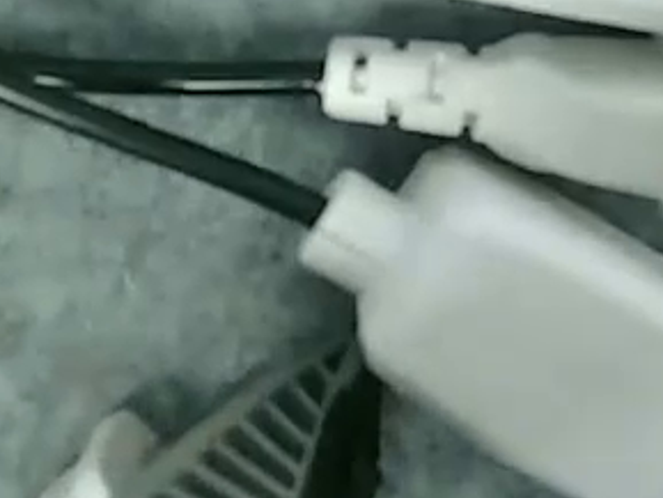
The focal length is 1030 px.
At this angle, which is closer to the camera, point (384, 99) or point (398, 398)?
point (384, 99)

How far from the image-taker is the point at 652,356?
0.09 metres

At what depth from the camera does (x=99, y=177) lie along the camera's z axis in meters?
0.11

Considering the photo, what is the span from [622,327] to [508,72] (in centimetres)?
2.5

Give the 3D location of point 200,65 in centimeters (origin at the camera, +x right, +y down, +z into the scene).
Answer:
(-1.3, -1.8, 10.3)

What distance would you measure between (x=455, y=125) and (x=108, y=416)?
5.1 cm

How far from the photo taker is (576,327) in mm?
92

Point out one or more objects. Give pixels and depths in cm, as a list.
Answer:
- white two-prong plug [590,111]: 9.2 cm
- white inline socket [590,375]: 9.3 cm

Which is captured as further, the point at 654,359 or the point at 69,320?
the point at 69,320

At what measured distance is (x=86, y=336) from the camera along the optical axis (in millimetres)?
115

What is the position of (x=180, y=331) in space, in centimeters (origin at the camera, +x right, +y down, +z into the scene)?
(-1.6, 0.9, 11.6)

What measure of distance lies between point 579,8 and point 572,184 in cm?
3.0

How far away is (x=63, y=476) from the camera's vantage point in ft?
0.39

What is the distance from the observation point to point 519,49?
0.306ft

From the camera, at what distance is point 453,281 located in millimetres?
92

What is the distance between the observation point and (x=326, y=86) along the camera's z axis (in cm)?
9.6
